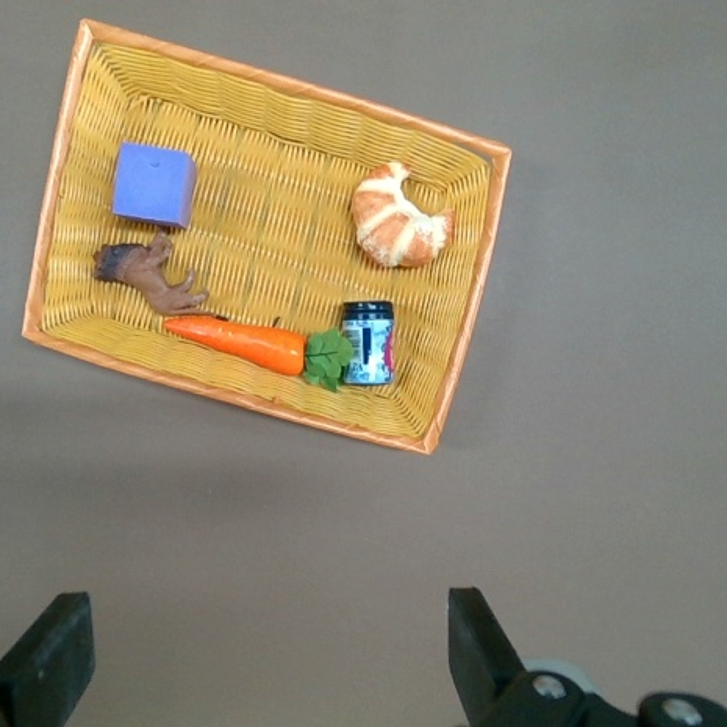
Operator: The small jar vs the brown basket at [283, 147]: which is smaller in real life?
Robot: The small jar
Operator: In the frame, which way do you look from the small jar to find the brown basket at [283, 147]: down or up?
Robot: Up
